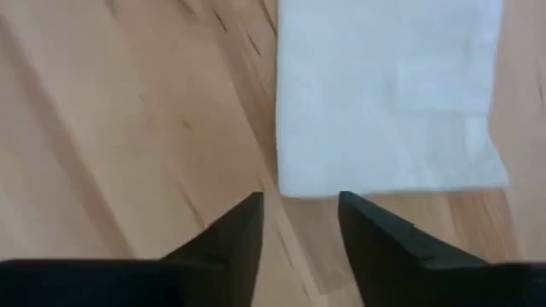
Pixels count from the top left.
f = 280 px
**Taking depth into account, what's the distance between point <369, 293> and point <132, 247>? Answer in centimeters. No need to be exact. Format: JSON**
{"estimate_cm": 13}

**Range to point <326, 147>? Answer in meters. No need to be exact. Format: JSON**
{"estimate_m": 0.16}

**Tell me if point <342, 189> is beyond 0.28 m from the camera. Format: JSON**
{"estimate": false}

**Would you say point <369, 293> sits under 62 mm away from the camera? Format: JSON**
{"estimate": false}

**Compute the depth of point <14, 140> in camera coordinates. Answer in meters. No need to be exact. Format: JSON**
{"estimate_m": 0.14}

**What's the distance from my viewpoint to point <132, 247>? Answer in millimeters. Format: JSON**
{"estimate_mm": 157}

